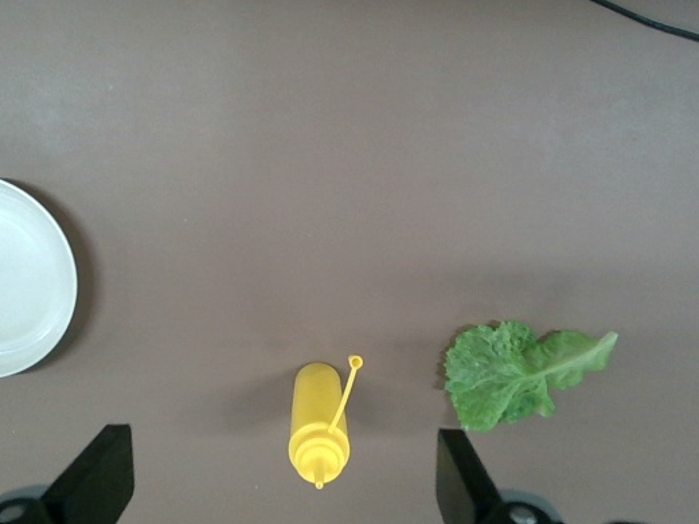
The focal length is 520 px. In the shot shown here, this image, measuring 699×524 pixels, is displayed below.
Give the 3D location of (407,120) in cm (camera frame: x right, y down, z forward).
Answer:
(5.7, -13.9, 50.8)

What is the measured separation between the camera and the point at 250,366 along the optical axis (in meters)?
0.53

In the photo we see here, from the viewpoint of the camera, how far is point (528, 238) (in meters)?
0.54

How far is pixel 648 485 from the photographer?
0.60 m

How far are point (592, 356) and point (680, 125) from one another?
0.819 feet

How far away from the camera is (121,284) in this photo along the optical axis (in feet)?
1.67

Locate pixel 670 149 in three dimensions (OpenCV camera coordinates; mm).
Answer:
(324, -114, 537)

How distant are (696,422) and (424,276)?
13.77 inches

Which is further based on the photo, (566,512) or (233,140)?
(566,512)

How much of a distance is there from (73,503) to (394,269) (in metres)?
0.43

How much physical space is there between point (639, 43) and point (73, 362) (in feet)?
2.13

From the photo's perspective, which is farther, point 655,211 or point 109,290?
point 655,211

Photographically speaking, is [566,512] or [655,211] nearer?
[655,211]

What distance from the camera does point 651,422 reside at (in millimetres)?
584

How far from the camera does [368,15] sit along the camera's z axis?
489mm

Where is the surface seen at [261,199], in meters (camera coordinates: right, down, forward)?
(-0.087, -0.062, 0.507)

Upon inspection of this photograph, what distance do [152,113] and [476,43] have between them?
31.9 centimetres

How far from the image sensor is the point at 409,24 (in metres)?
0.49

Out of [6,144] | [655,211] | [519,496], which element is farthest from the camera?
[519,496]

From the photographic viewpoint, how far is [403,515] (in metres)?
0.58

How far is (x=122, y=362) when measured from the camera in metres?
0.52

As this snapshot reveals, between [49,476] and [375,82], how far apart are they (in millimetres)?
528

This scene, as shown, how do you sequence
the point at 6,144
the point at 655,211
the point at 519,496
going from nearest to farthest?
the point at 6,144 < the point at 655,211 < the point at 519,496
